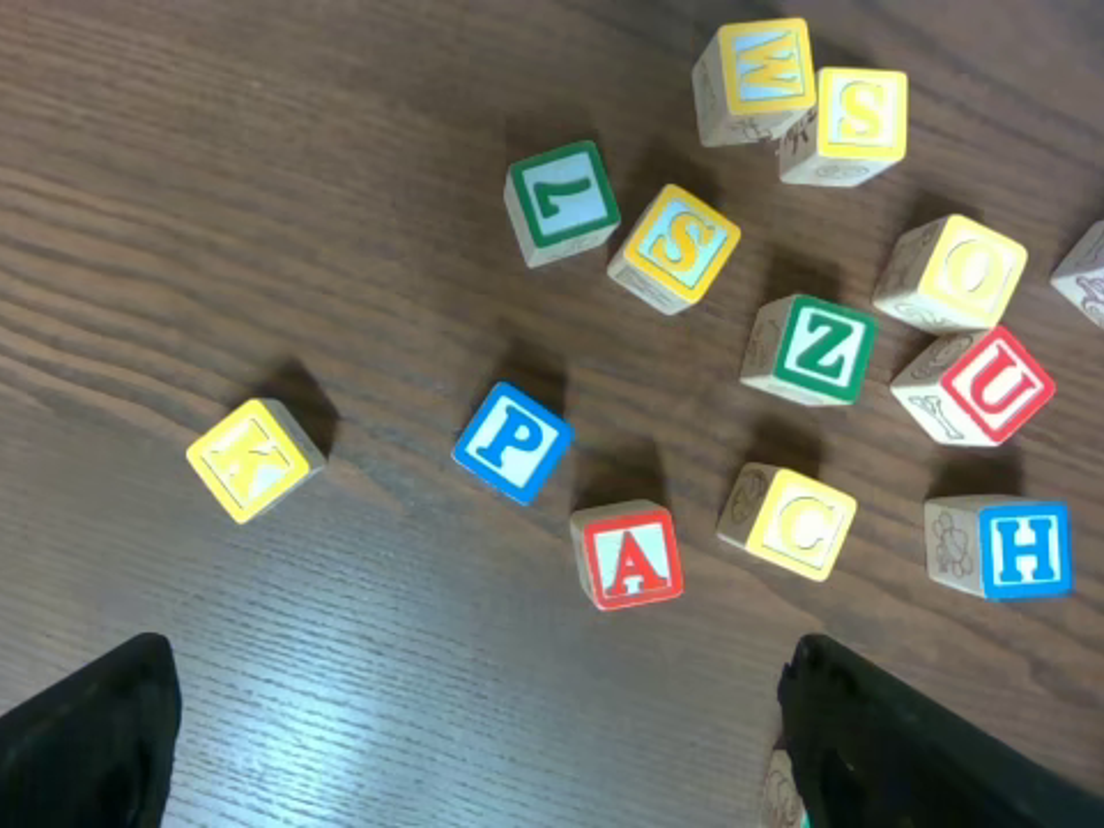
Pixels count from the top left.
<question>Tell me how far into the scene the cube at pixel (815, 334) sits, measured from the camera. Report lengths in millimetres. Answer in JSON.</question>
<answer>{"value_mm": 245}</answer>
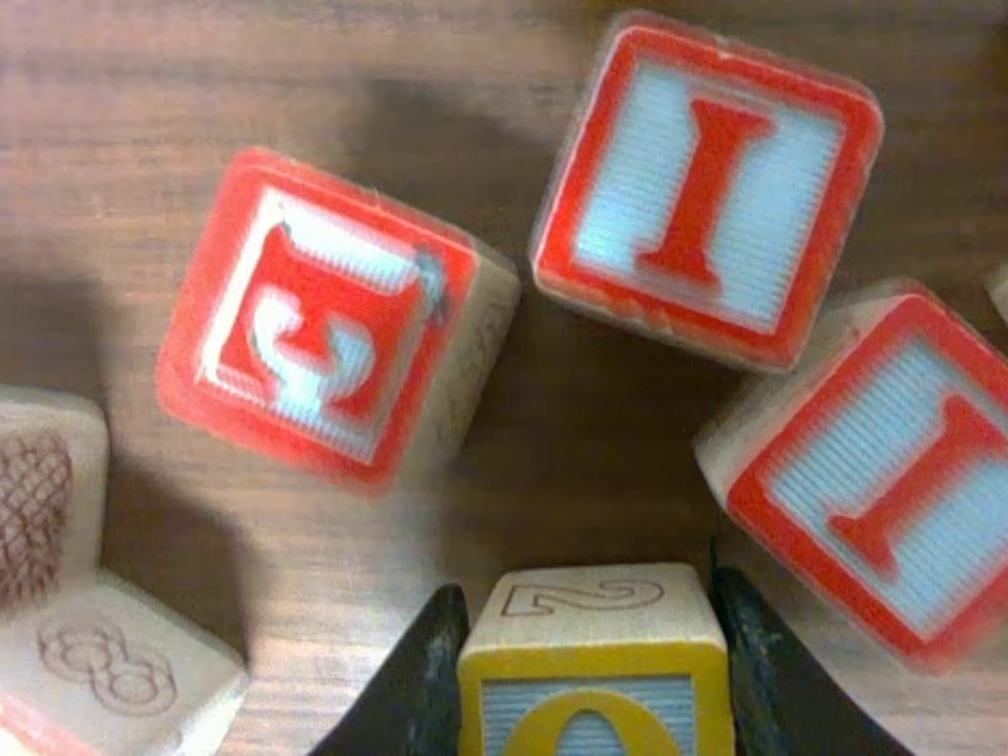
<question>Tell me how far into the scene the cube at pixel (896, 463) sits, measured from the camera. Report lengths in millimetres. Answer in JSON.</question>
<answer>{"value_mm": 71}</answer>
